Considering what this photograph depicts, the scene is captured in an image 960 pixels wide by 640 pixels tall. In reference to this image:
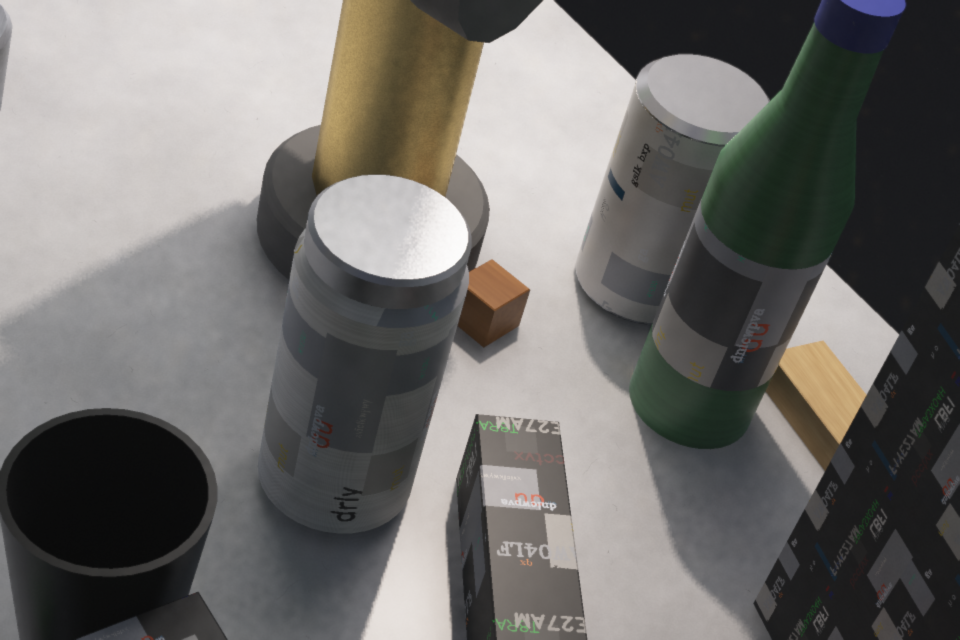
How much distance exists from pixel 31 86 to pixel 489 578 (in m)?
0.390

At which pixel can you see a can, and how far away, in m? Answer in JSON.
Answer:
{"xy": [660, 178], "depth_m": 0.744}

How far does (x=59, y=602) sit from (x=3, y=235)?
0.283 metres

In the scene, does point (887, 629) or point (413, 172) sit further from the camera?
point (413, 172)

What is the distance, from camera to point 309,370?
2.011 ft

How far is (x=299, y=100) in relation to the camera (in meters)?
0.880

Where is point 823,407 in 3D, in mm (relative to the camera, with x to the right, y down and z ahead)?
(161, 41, 762)

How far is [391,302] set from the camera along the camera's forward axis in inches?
22.91

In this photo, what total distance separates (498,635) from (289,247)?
0.784 ft

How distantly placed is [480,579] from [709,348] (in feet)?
0.505

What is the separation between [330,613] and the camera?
2.123 ft

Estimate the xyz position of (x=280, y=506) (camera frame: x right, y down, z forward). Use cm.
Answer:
(-8.2, 7.7, 66.9)

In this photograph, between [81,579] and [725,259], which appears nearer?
[81,579]

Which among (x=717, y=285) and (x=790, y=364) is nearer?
(x=717, y=285)

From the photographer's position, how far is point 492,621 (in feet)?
1.994

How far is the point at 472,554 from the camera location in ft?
2.157

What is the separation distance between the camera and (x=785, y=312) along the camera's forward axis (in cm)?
69.8

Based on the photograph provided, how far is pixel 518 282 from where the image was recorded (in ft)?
2.534
